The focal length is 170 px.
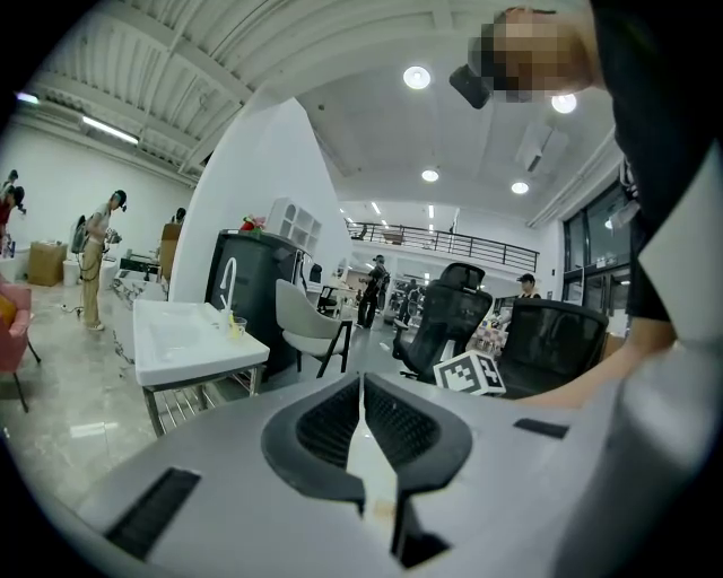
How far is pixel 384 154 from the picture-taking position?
497.4cm

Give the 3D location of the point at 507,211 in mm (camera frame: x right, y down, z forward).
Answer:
(5095, -2704, 4562)

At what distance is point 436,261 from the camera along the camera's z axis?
555.3 centimetres

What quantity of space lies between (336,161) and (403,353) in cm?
745.3

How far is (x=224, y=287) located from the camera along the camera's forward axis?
773 millimetres

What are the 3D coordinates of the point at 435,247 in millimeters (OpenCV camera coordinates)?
(2589, -1447, 5606)

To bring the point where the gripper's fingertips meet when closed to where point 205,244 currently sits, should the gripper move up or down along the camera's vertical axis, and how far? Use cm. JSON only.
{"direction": "up", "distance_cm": 37.6}

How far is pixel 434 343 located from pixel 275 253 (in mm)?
1242

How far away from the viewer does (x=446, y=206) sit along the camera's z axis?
210.92 inches

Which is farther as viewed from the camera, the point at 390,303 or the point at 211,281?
the point at 390,303

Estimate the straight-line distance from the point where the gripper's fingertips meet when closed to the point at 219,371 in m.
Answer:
0.63

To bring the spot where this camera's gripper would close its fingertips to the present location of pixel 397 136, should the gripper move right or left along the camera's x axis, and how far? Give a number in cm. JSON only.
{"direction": "right", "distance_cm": 108.1}

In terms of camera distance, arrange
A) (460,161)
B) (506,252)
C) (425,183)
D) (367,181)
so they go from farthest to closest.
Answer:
(367,181) > (425,183) > (506,252) > (460,161)

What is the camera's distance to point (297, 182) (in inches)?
100.29

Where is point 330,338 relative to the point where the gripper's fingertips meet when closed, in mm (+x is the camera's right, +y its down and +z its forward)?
(-177, 216, 793)

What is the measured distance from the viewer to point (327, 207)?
3468mm

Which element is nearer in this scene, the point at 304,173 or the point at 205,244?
the point at 205,244

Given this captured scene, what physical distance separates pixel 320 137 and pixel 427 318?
22.724 ft

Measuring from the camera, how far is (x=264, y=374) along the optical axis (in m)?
1.09

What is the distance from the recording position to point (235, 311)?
3.192 feet

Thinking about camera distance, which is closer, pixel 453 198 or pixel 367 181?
pixel 453 198

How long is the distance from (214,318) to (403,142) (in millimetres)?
6319

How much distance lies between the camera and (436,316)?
3.569 ft

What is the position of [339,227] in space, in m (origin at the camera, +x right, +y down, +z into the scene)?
(-0.547, -1.538, 4.087)

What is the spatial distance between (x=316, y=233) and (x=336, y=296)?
1.53 meters

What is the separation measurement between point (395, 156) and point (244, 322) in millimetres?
6602

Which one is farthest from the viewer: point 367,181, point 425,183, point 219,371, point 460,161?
point 367,181
